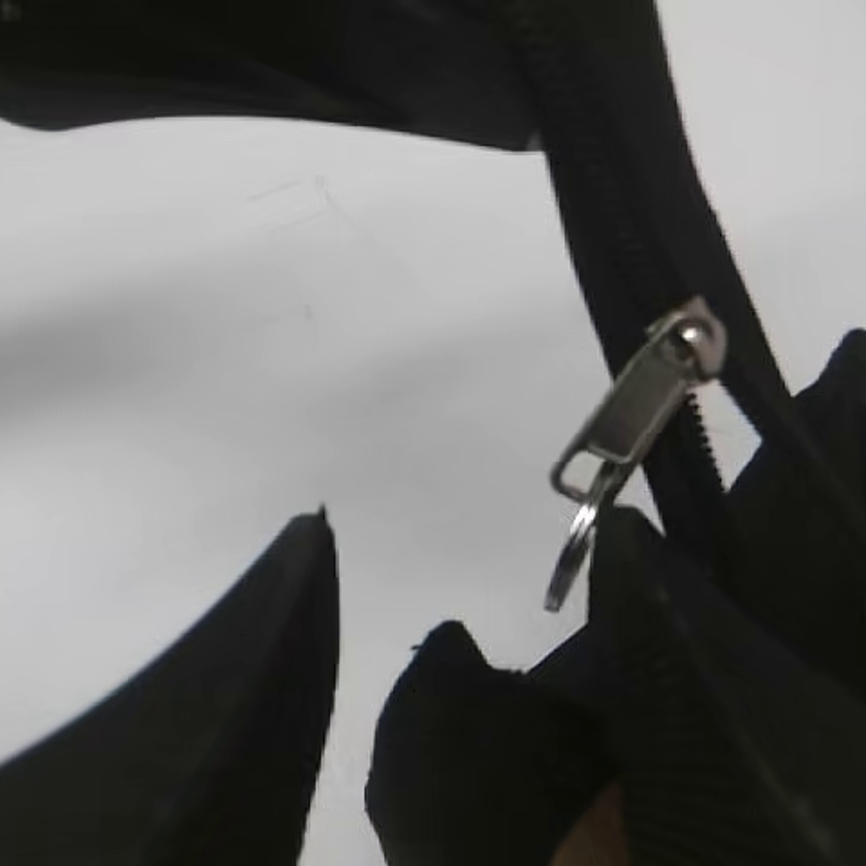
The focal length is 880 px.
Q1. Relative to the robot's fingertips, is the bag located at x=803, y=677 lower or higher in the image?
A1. lower

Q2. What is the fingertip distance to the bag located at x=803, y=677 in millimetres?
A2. 51 mm

